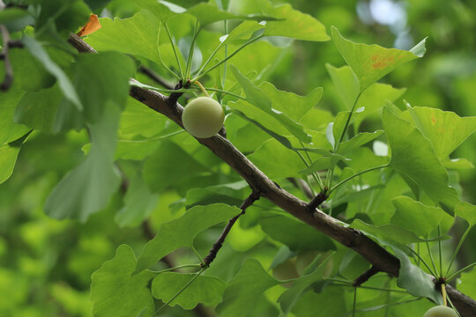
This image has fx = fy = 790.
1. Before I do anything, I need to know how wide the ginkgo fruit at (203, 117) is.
2.3 centimeters
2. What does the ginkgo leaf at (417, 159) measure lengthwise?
6.7 centimeters
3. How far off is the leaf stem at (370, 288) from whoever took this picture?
49.2 centimeters
